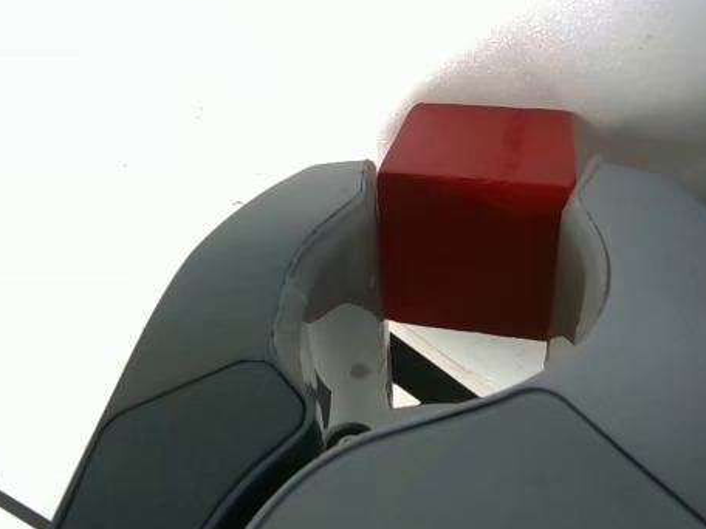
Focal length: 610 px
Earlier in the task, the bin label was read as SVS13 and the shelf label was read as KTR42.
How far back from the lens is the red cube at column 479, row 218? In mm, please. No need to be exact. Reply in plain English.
Close to 115 mm.
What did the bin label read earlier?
The bin label read SVS13.
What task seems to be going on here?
The gripper seems to be grasping an object between its fingers to pick it up or put it down.
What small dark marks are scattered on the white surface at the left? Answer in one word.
Specks
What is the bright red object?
It is a cube-shaped block.
